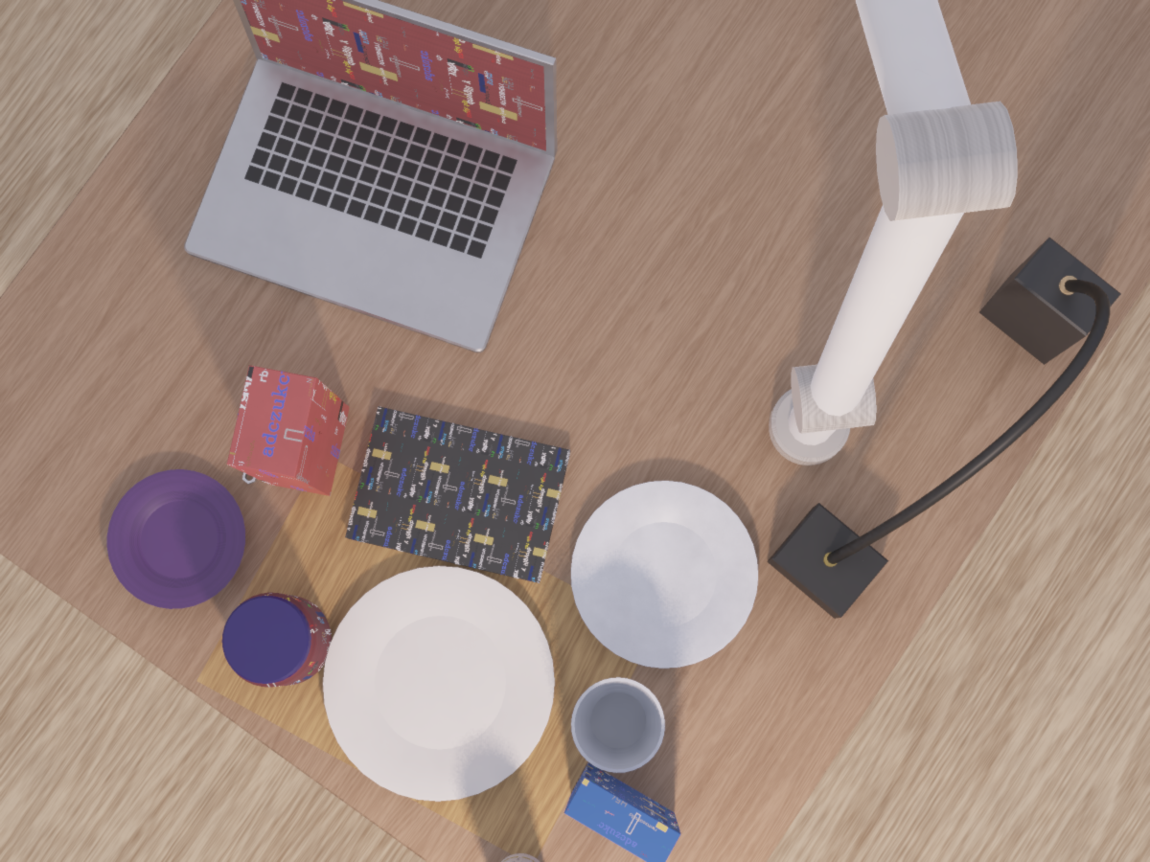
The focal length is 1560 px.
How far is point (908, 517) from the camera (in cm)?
140.5
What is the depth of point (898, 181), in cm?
85.3
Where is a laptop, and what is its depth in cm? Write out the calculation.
Location: (381, 164)
Endpoints: (236, 112), (535, 211)
Apparent span = √((535 - 236)² + (211 - 112)²) = 315 px
True span ≈ 33.3 cm
Depth = focal length · true span / apparent span = 1560 · 33.3 / 315 = 164.9 cm
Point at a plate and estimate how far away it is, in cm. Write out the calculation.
Location: (438, 683)
Endpoints: (356, 766), (521, 601)
Apparent span = √((521 - 356)² + (766 - 601)²) = 233 px
True span ≈ 22.8 cm
Depth = focal length · true span / apparent span = 1560 · 22.8 / 233 = 152.7 cm
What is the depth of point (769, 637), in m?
1.556
